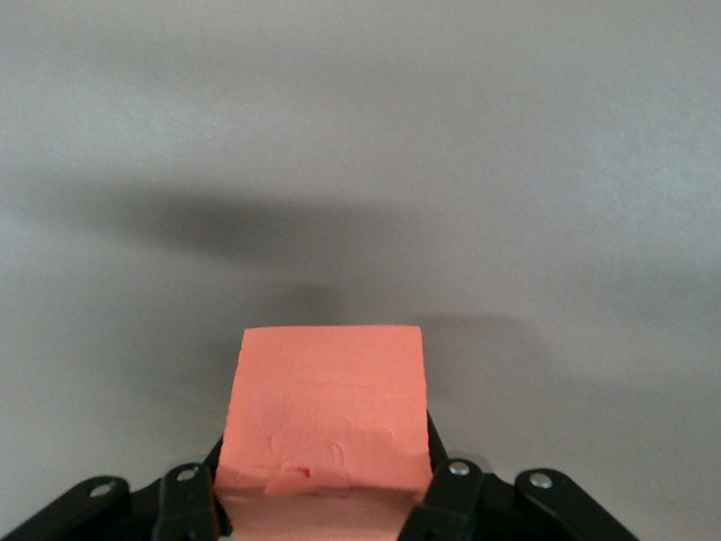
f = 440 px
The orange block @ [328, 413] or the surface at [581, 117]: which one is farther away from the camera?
the surface at [581, 117]

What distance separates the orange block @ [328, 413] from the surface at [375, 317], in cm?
approx. 12.2 centimetres

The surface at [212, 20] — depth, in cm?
approx. 24.4 centimetres

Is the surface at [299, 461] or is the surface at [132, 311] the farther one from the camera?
the surface at [132, 311]

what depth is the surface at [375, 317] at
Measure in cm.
approx. 24.6 centimetres

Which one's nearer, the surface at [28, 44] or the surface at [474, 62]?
the surface at [474, 62]

